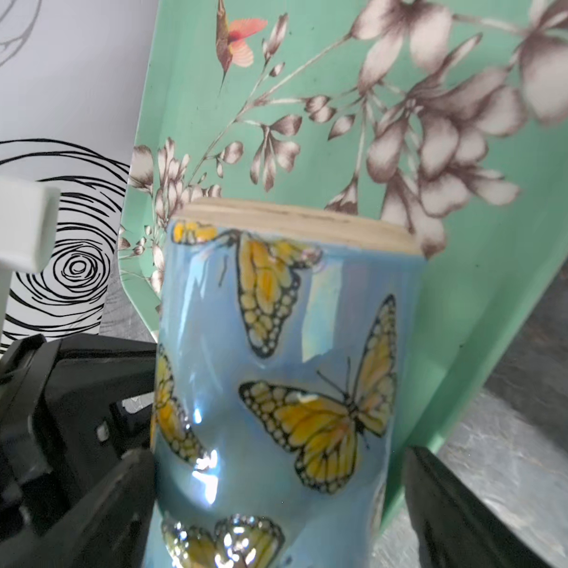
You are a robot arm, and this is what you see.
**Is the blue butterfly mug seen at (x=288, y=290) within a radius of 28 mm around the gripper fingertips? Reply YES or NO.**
NO.

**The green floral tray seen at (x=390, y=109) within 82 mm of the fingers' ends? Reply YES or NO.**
NO.

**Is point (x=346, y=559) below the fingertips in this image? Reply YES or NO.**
YES.

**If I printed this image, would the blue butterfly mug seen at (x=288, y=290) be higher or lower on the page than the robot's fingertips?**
Higher.

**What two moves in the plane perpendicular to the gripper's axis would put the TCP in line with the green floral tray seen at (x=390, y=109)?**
48 mm to the right and 88 mm up.

